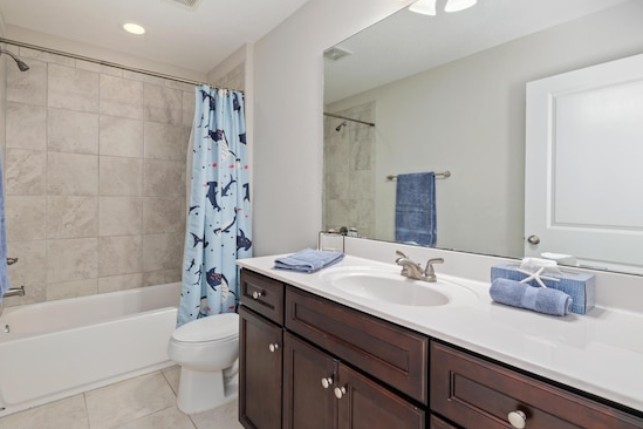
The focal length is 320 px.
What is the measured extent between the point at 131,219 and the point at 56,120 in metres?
0.91

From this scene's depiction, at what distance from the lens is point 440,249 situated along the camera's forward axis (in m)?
1.38

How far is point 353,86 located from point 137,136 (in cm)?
198

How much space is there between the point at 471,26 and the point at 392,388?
53.0 inches

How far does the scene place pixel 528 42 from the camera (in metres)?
1.14

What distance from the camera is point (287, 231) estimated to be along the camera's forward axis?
2142 mm

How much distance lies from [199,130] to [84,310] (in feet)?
5.43

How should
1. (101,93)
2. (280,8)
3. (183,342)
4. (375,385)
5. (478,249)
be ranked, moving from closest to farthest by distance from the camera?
(375,385) < (478,249) < (183,342) < (280,8) < (101,93)

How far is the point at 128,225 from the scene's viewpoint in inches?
105

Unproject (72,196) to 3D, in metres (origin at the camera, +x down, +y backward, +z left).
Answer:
(-0.14, -2.41, 1.93)

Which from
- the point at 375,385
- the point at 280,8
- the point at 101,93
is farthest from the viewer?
the point at 101,93

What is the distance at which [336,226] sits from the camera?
1841 mm

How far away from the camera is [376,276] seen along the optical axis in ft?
4.51

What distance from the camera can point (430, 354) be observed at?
80 centimetres

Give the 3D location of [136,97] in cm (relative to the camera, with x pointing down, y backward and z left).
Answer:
(-99, -266, 158)

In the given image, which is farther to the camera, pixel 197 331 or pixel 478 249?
pixel 197 331

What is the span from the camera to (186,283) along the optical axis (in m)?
2.19

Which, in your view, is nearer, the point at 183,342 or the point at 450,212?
the point at 450,212

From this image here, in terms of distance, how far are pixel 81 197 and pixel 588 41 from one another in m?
3.07

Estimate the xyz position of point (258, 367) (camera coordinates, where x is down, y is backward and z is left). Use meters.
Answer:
(0.67, -1.42, 0.28)

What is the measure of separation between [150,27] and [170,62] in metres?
0.63

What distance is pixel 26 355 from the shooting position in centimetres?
174

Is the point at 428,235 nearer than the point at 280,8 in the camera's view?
Yes
